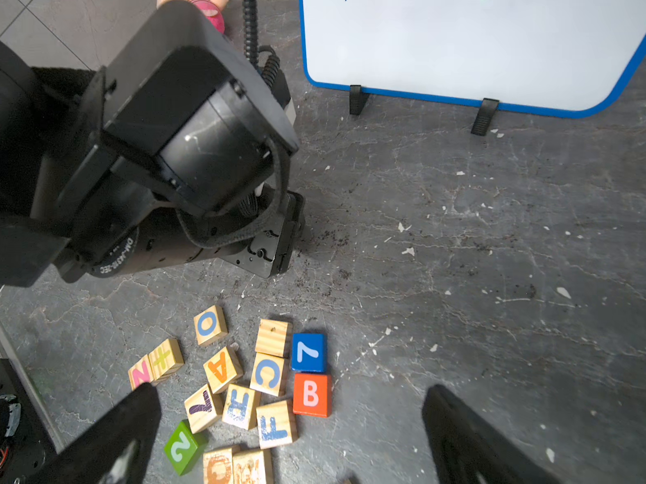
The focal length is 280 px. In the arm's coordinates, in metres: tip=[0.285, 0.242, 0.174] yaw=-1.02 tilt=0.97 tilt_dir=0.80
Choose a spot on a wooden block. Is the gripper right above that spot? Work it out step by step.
Wooden block: at (204, 408)
Spot straight below the gripper: (362, 391)
Gap right in the picture ≈ -0.148 m
Gap up in the picture ≈ -0.015 m
Picture right, in the arm's axes = (cos(yaw), sin(yaw)) = (cos(-1.02), sin(-1.02)) = (0.523, -0.852)
Picture up, in the arm's axes = (-sin(yaw), cos(yaw)) = (0.852, 0.523)
Move = gap right × picture right + gap up × picture up = -0.148 × (0.523, -0.852) + (-0.015) × (0.852, 0.523) = (-0.090, 0.118) m
Goal = tip + move = (0.285, 0.242) + (-0.090, 0.118) = (0.195, 0.360) m
Length of the move = √((-0.090)² + 0.118²) = 0.148 m
Lined up (within 0.02 m)? 0.148 ≥ 0.02, so no
